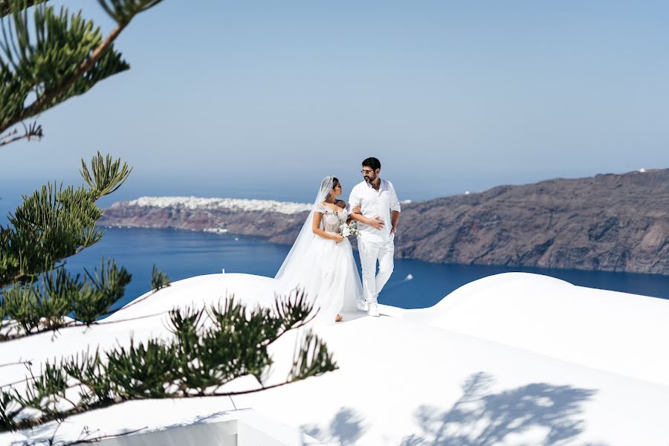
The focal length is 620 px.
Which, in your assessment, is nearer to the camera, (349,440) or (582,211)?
(349,440)

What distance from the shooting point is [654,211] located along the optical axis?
29.4 meters

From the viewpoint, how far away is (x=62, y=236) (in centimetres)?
265

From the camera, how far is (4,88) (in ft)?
5.81

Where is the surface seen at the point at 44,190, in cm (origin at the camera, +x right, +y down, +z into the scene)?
(-137, -15, 292)

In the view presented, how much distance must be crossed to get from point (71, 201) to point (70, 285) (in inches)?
27.0

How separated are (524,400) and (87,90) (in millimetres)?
3615

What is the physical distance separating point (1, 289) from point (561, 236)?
27.8 metres

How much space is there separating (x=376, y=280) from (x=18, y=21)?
479 centimetres

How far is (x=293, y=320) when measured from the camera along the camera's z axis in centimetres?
250

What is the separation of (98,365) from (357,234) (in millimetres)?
3554

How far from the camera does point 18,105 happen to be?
1.83 m

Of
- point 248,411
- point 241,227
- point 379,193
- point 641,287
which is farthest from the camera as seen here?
point 241,227

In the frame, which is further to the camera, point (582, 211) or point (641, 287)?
point (582, 211)

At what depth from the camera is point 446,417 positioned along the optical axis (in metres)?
4.24

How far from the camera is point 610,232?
27906 mm

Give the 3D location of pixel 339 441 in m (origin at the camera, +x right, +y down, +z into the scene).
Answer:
(0.03, 1.44, 4.08)

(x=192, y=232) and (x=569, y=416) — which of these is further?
(x=192, y=232)

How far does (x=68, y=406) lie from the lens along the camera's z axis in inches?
187

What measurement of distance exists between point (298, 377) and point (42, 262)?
1.19 meters

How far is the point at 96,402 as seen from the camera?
261 centimetres

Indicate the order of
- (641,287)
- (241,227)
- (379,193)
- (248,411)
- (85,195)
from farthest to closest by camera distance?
(241,227), (641,287), (379,193), (248,411), (85,195)

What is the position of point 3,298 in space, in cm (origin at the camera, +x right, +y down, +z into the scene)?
(-132, 30, 246)
